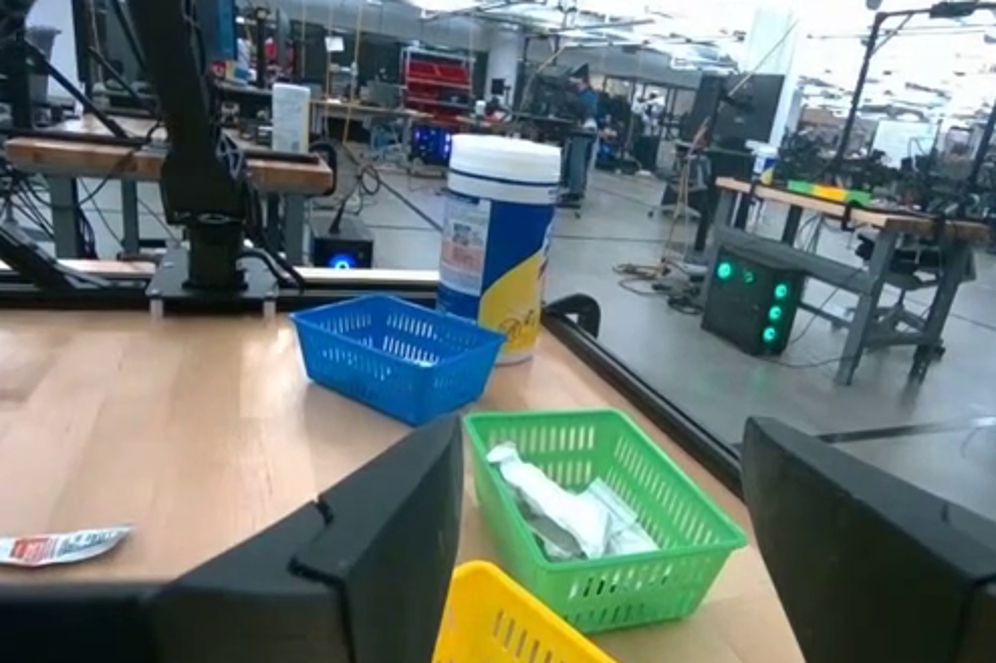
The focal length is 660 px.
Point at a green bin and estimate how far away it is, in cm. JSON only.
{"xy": [609, 593], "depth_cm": 33.6}
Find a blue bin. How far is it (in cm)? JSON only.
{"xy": [414, 365], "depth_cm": 50.6}
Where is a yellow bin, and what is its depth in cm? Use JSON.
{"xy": [517, 657], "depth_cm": 26.9}
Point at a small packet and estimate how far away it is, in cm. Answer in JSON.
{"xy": [45, 549], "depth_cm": 34.3}
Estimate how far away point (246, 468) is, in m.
0.440
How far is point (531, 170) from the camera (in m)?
0.606
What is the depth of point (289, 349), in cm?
62.7
